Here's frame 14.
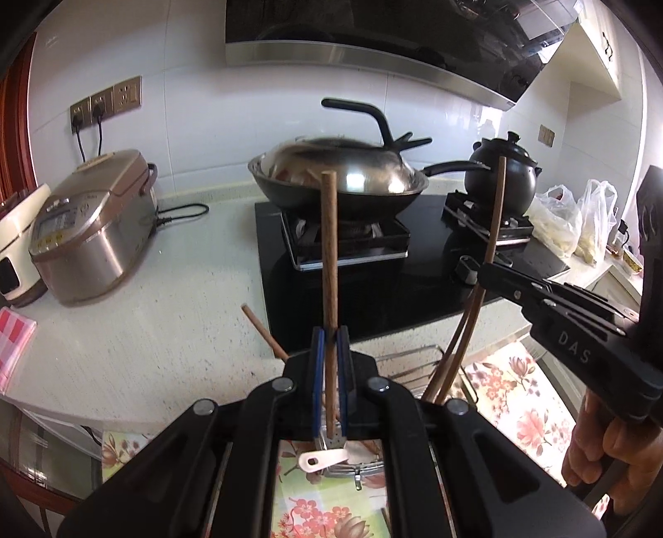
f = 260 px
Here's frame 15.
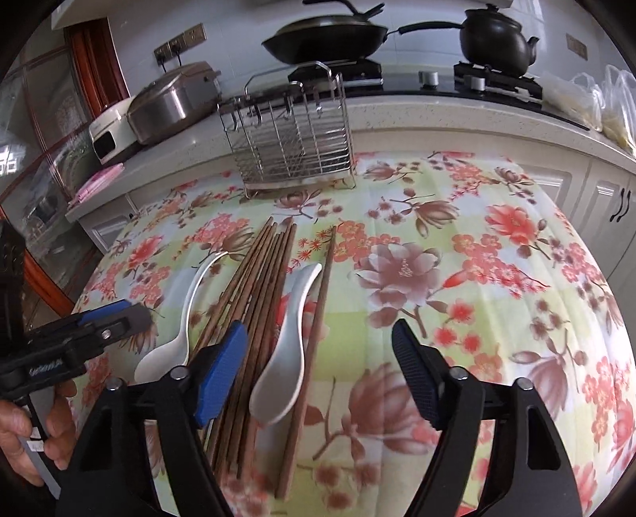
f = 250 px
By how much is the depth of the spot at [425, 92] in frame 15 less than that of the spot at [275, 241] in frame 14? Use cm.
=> 16.9 cm
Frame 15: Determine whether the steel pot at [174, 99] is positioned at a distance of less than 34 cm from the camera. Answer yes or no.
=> no
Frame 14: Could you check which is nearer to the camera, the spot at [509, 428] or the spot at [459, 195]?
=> the spot at [509, 428]
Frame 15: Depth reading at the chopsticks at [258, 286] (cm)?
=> 22.5 cm
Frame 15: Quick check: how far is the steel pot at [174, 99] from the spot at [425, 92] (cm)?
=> 62.3 cm
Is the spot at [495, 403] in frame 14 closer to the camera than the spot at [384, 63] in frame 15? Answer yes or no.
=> yes
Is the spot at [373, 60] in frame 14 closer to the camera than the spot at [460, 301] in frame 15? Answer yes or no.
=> no
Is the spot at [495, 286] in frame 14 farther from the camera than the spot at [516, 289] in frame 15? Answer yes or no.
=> no
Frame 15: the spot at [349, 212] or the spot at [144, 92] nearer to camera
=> the spot at [349, 212]
